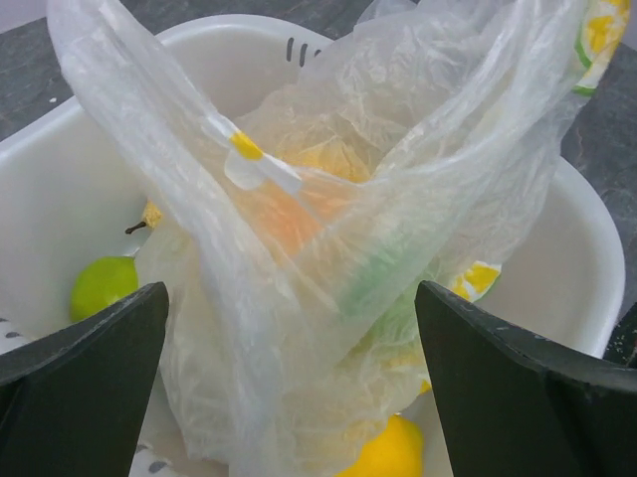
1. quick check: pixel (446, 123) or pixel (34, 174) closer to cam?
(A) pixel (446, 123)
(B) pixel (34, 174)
(A) pixel (446, 123)
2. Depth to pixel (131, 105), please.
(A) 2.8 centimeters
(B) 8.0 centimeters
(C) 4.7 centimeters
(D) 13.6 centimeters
(D) 13.6 centimeters
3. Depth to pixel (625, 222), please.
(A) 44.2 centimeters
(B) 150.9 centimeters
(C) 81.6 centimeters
(A) 44.2 centimeters
